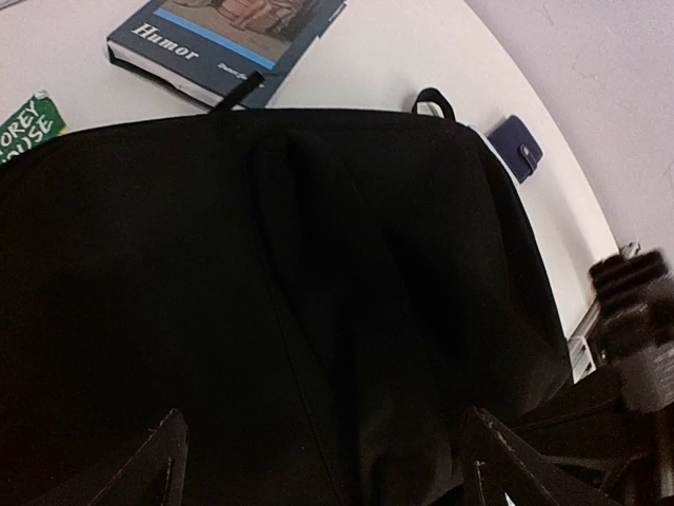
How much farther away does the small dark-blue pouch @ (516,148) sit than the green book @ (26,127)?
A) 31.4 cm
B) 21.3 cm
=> B)
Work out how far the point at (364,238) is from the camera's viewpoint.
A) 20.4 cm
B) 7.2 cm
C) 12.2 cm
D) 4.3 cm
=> A)
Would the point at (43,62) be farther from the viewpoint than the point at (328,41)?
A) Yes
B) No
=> B)
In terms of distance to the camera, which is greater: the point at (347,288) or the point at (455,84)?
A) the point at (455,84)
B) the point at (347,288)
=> A)
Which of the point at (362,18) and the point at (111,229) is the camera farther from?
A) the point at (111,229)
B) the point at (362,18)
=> B)
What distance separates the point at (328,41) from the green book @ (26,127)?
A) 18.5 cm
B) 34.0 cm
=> B)
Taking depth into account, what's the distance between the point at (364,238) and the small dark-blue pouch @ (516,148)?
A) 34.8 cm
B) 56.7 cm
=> A)
